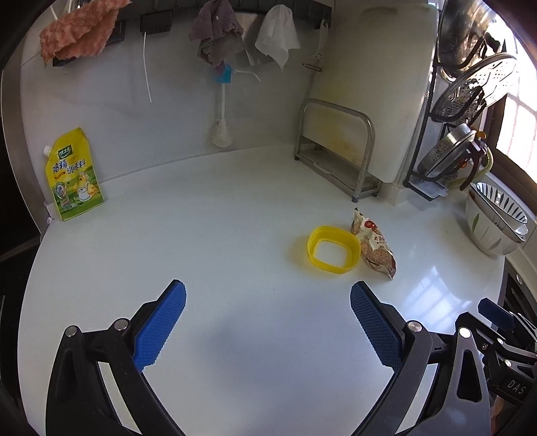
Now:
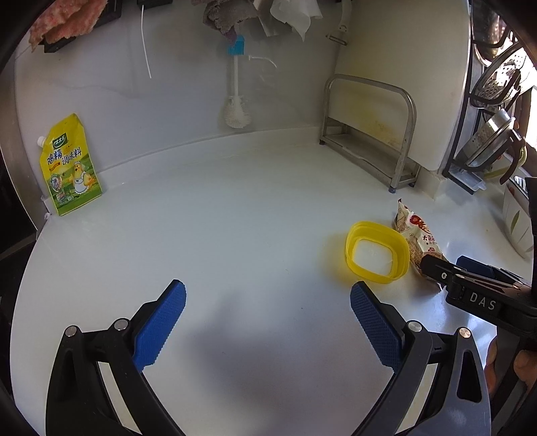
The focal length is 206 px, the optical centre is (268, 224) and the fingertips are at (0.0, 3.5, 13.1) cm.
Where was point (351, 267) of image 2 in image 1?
[313, 261]
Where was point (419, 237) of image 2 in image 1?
[370, 238]
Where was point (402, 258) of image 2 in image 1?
[356, 254]
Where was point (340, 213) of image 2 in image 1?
[306, 220]
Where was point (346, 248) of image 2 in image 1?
[308, 247]
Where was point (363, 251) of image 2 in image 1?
[323, 249]
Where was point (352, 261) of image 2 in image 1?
[313, 257]
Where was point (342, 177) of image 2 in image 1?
[311, 190]
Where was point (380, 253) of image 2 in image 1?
[338, 251]
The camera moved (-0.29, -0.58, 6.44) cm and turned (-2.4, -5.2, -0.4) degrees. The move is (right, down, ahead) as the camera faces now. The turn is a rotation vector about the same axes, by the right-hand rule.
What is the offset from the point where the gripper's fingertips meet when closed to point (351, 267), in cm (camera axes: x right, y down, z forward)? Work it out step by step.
Match in image 1: (313, 261)
Lens distortion: too large to triangulate
Depth by eye ≈ 18.4 cm
Right of the camera ≈ 8.0 cm
Down from the camera ≈ 4.1 cm
Offset = (right, down, depth) − fingertips = (8.0, 4.1, 18.4) − (0.0, 3.5, 13.1) = (8.0, 0.6, 5.3) cm
Between the fingers? no
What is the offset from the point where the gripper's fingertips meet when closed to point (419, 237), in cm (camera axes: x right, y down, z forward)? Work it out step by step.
Match in image 1: (370, 238)
Lens distortion: too large to triangulate
Depth by eye ≈ 18.8 cm
Right of the camera ≈ 17.0 cm
Down from the camera ≈ 1.5 cm
Offset = (right, down, depth) − fingertips = (17.0, 1.5, 18.8) − (0.0, 3.5, 13.1) = (17.0, -2.0, 5.7) cm
Between the fingers? no
